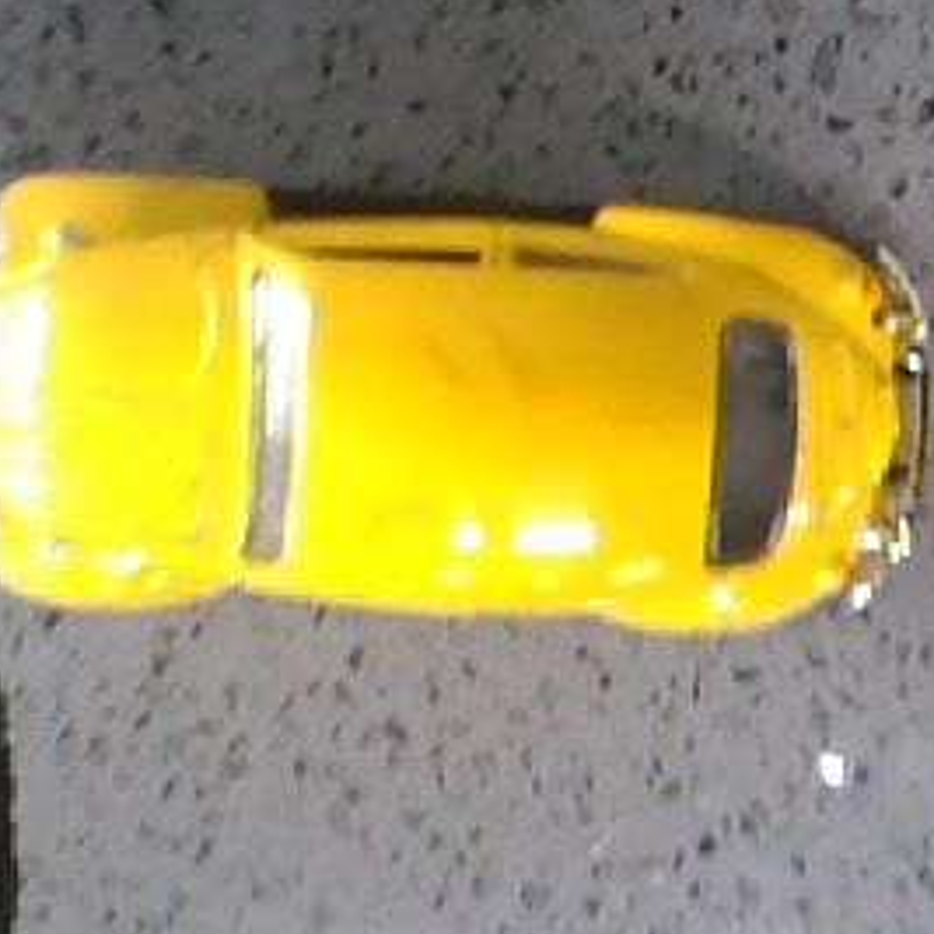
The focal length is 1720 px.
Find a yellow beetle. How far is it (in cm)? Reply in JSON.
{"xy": [645, 414], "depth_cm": 17.6}
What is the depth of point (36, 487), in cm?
18.7
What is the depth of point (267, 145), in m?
0.208
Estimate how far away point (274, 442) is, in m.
0.178
